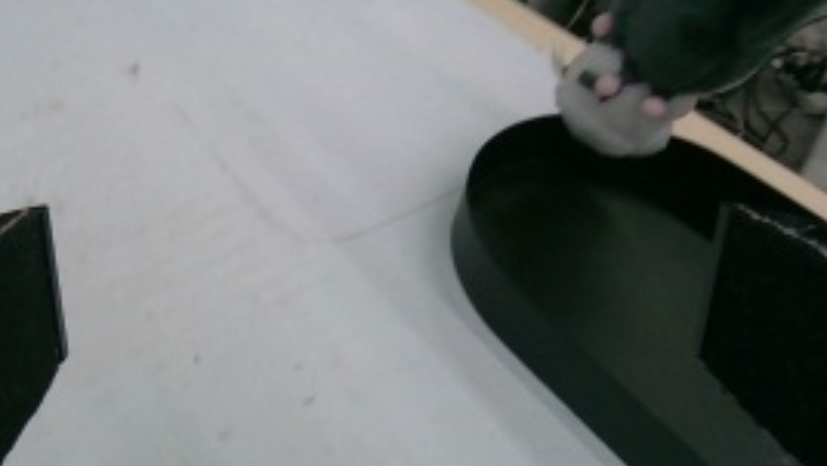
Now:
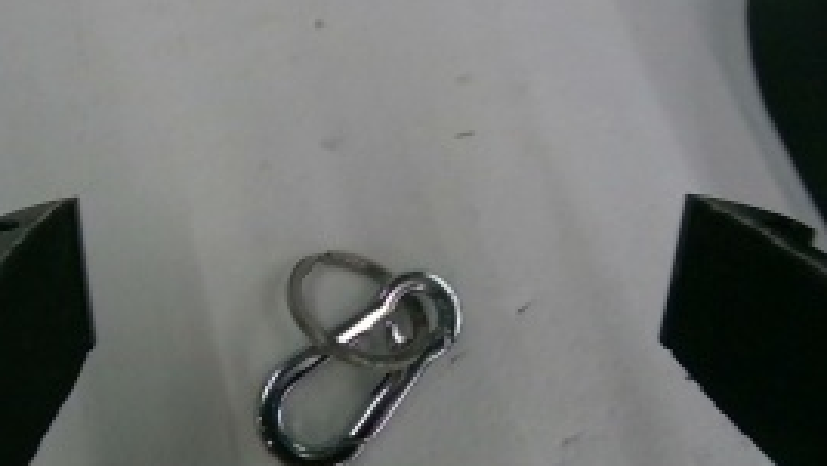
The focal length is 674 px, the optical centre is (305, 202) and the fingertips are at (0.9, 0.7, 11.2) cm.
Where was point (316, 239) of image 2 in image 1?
out of view
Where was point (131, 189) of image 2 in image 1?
out of view
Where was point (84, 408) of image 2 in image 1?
out of view
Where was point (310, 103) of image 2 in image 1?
[203, 412]
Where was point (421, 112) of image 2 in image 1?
[276, 395]
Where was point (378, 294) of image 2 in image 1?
out of view
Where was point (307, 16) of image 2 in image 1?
[187, 356]
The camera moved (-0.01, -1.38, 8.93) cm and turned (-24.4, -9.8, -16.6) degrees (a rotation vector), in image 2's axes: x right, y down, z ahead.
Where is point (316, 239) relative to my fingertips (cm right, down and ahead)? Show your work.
Match in image 1: out of view, so can't triangulate
Depth ≈ 14.6 cm
Right of the camera = (x − centre x) × depth ÷ focal length = (316 − 305) × 14.6 ÷ 674 = 0.2 cm
Down from the camera = (y − centre y) × depth ÷ focal length = (239 − 202) × 14.6 ÷ 674 = 0.8 cm
From the fingertips = (right, down, depth) − fingertips = (0.2, 0.8, 14.6) − (0.9, 0.7, 11.2) = (-0.7, 0.1, 3.4) cm
Between the fingers? no
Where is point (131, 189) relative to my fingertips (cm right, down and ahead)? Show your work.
Match in image 1: out of view, so can't triangulate
Depth ≈ 14.5 cm
Right of the camera = (x − centre x) × depth ÷ focal length = (131 − 305) × 14.5 ÷ 674 = -3.7 cm
Down from the camera = (y − centre y) × depth ÷ focal length = (189 − 202) × 14.5 ÷ 674 = -0.3 cm
From the fingertips = (right, down, depth) − fingertips = (-3.7, -0.3, 14.5) − (0.9, 0.7, 11.2) = (-4.6, -1.0, 3.3) cm
Between the fingers? no
